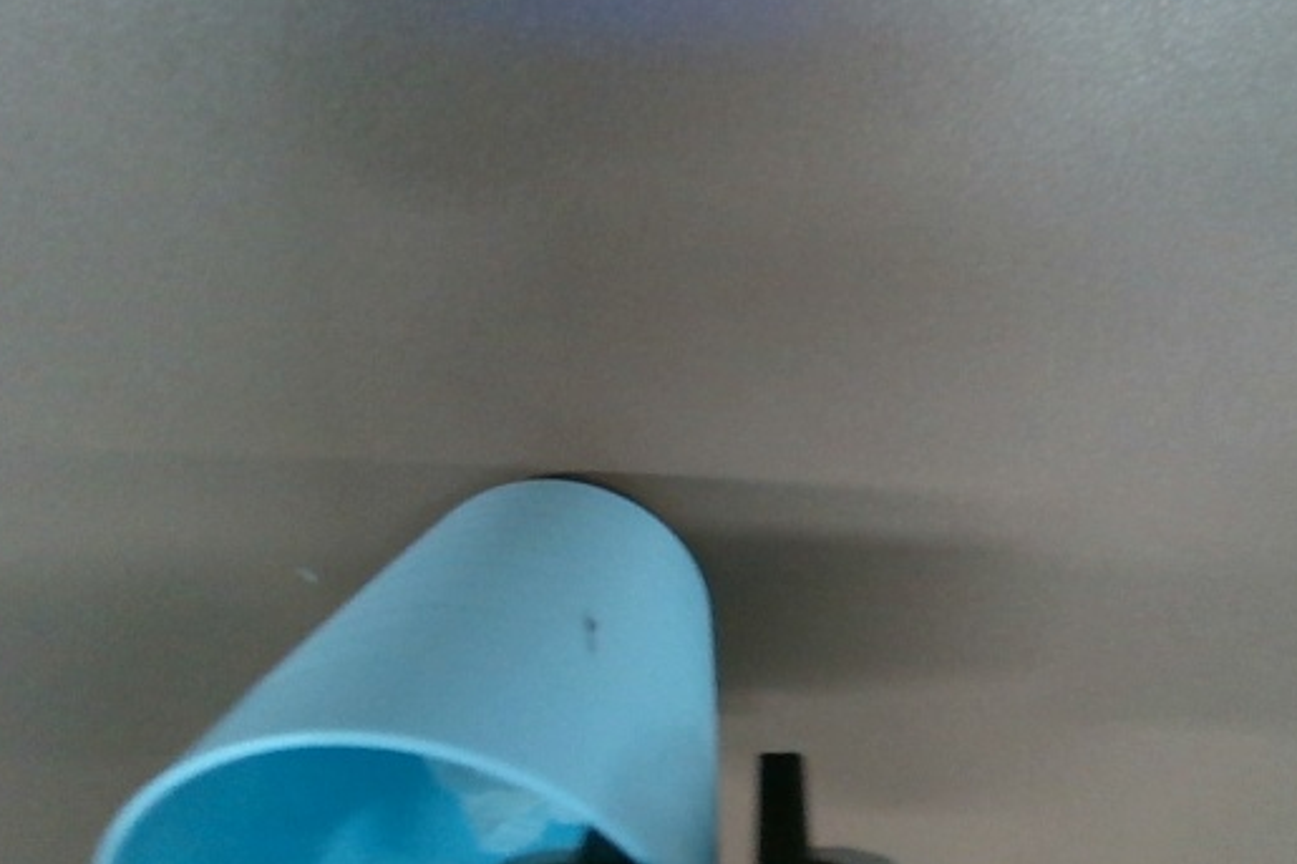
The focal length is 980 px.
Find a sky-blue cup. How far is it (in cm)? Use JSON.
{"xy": [507, 696], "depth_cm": 11.3}
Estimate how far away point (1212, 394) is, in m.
0.162
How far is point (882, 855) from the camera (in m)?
0.211
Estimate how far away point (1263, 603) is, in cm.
17.9
